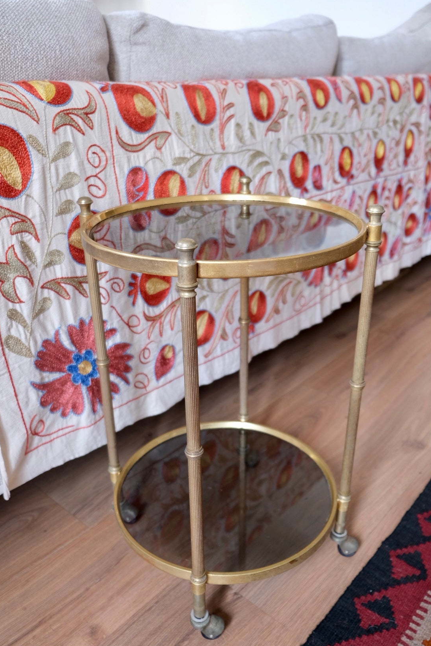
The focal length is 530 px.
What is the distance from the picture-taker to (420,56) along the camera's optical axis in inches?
65.8

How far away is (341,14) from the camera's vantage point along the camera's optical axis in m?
2.32

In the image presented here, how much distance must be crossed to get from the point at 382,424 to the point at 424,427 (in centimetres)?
8

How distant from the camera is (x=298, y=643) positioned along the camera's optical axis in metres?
0.64

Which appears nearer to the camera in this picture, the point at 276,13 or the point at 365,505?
the point at 365,505

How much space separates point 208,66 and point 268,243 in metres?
0.55

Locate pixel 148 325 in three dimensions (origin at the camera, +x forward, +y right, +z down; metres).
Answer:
(0.91, -0.12, 0.00)

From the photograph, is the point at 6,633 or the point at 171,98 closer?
the point at 6,633

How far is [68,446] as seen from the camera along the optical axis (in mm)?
853

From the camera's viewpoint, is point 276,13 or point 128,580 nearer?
point 128,580

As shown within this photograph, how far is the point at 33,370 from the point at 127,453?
29 cm

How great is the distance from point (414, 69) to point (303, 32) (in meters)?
0.55

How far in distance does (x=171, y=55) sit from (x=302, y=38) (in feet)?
1.61

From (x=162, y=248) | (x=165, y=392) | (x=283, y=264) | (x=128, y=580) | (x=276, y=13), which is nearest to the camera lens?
(x=283, y=264)

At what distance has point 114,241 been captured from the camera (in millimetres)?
632

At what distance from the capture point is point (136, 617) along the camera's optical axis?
682mm

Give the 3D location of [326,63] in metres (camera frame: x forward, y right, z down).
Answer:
(1.34, 0.28, -0.65)

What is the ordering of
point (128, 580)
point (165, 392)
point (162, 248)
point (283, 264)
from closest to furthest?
point (283, 264) < point (162, 248) < point (128, 580) < point (165, 392)

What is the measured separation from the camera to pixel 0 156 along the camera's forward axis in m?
0.67

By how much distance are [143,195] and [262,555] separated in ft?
1.87

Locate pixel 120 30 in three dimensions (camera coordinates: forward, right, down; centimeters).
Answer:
(90, -16, -49)

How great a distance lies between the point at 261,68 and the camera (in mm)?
1142

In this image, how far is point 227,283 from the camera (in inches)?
40.6
